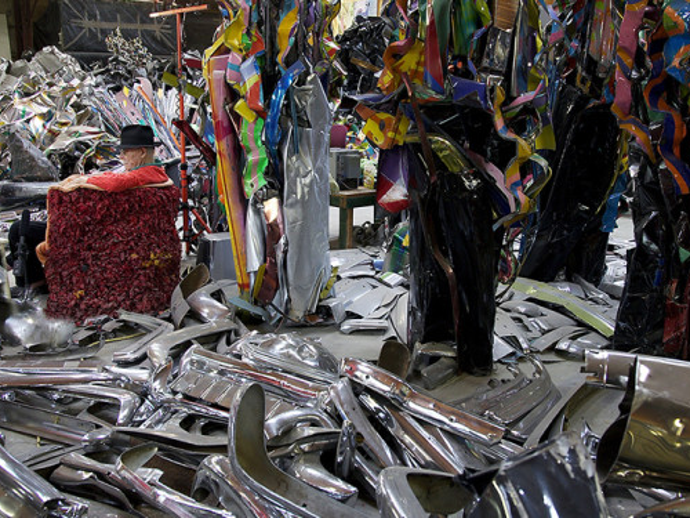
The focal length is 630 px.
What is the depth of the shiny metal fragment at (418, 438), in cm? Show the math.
Opposite edges: (362, 393), (454, 474)
Real size ≈ 40.1 cm
Size in pixels = √((454 - 362)² + (474 - 393)²) = 123 px
Distance = focal length × real size / size in pixels = 630 × 40.1 / 123 = 205.4 cm
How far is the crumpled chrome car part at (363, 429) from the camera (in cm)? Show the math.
Opposite edges: (334, 382), (388, 467)
Real size ≈ 33.3 cm
Size in pixels = √((388 - 334)² + (467 - 382)²) = 101 px
Distance = focal length × real size / size in pixels = 630 × 33.3 / 101 = 207.7 cm
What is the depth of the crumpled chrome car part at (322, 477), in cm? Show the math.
Opposite edges: (293, 457), (356, 497)
Real size ≈ 22.4 cm
Size in pixels = √((356 - 293)² + (497 - 457)²) = 75 px
Distance = focal length × real size / size in pixels = 630 × 22.4 / 75 = 188.2 cm
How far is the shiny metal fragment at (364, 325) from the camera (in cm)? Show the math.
Opposite edges: (338, 327), (389, 324)
Real size ≈ 28.9 cm
Size in pixels = √((389 - 338)² + (327 - 324)²) = 51 px
Distance = focal length × real size / size in pixels = 630 × 28.9 / 51 = 357.0 cm
